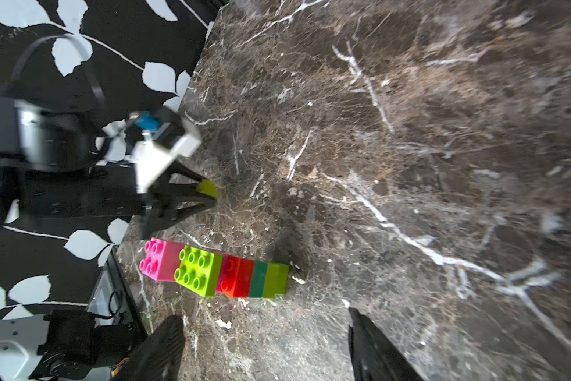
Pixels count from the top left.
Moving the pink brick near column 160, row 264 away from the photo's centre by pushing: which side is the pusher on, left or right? Right
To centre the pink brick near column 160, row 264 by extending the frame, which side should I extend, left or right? Left
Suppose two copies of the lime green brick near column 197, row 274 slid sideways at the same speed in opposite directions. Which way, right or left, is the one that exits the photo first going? Left
